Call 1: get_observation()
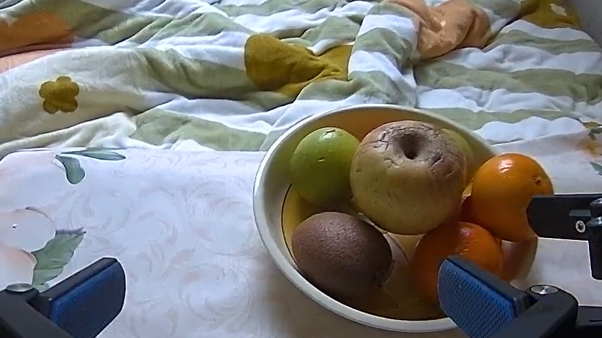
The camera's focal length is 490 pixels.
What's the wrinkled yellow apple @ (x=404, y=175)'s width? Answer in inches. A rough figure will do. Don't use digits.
Three inches.
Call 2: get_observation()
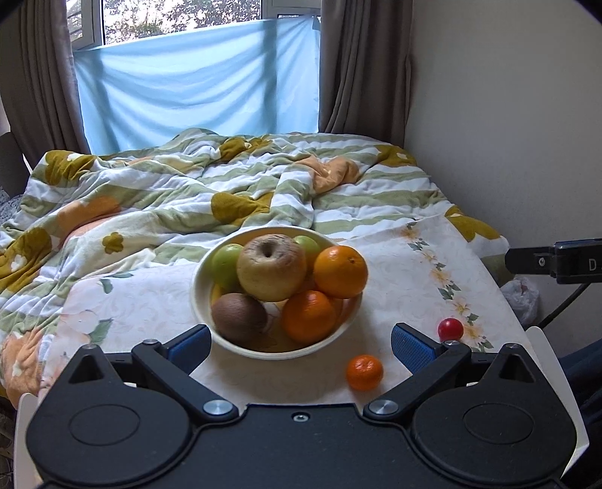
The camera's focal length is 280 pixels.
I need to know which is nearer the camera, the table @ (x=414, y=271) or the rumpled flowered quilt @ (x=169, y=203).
The table.
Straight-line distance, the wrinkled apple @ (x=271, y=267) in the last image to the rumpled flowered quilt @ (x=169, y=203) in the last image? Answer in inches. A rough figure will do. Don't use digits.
Twenty-five inches.
